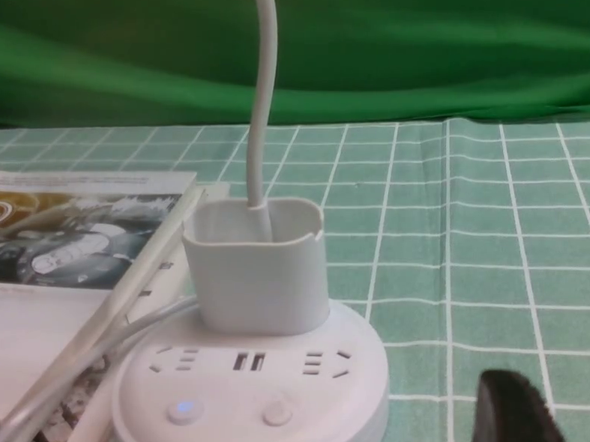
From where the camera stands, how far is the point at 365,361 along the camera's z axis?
1.075 ft

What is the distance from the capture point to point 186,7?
2.162 ft

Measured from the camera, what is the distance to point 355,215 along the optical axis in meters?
0.51

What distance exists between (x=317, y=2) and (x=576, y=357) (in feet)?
1.38

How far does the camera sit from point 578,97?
0.64 m

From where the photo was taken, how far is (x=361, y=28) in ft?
2.14

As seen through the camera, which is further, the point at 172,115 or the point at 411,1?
the point at 172,115

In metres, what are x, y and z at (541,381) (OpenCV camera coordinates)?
(0.128, 0.084, 0.347)

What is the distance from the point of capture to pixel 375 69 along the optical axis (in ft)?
2.19

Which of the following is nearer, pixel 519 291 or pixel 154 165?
pixel 519 291

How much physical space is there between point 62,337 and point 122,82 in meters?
0.39

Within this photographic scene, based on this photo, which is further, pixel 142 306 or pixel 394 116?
pixel 394 116

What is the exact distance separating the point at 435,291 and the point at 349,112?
294 mm

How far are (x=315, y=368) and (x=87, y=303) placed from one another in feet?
0.46

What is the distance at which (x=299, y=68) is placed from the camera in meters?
0.68

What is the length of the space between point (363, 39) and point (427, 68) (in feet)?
0.22

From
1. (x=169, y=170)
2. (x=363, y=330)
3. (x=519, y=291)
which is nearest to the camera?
(x=363, y=330)

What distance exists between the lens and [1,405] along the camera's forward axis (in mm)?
316

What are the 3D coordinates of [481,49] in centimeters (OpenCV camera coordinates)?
(17.7, -16.3, 64.4)

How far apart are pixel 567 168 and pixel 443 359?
0.845 ft

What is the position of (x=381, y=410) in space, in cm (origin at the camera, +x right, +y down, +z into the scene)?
(4.1, 8.9, 31.4)

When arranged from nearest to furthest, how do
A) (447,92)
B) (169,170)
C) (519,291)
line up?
1. (519,291)
2. (169,170)
3. (447,92)

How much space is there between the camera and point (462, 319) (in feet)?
1.30
